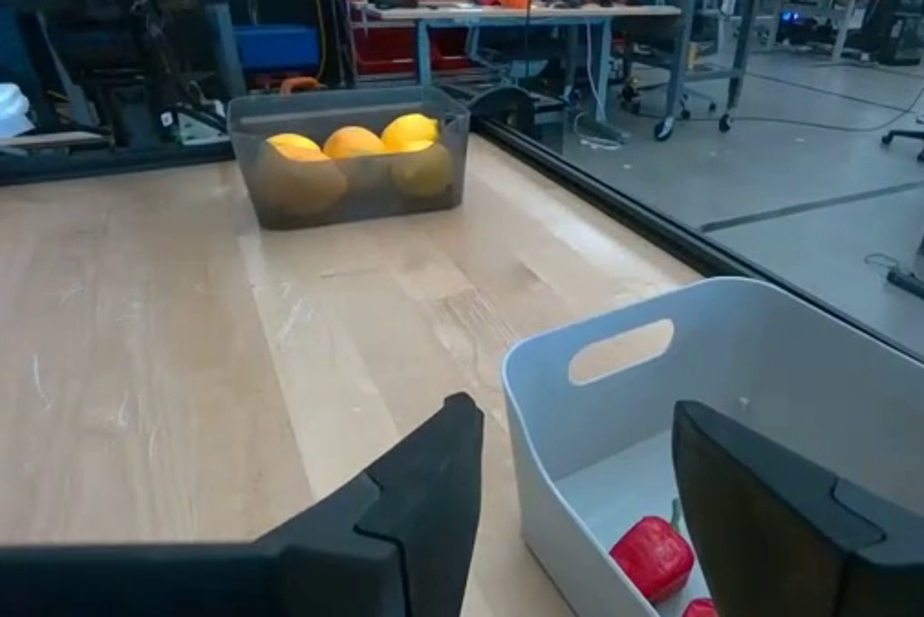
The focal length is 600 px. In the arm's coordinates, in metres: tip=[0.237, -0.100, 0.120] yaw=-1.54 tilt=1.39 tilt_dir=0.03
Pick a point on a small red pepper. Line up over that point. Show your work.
Small red pepper: at (654, 553)
Where the gripper would land: below the image
Error right in the image ≈ 0.033 m
Error up in the image ≈ 0.053 m
Image right, in the arm's axes = (cos(yaw), sin(yaw)) = (cos(-1.54), sin(-1.54)) = (0.031, -1.000)
Image up, in the arm's axes = (-sin(yaw), cos(yaw)) = (1.000, 0.031)
Move = error right × image right + error up × image up = 0.033 × (0.031, -1.000) + 0.053 × (1.000, 0.031) = (0.054, -0.031) m
New position = tip + move = (0.237, -0.100) + (0.054, -0.031) = (0.291, -0.131) m
Length of the move = √(0.054² + (-0.031)²) = 0.062 m
Lined up before the move (within 0.02 m)? 0.062 ≥ 0.02, so no
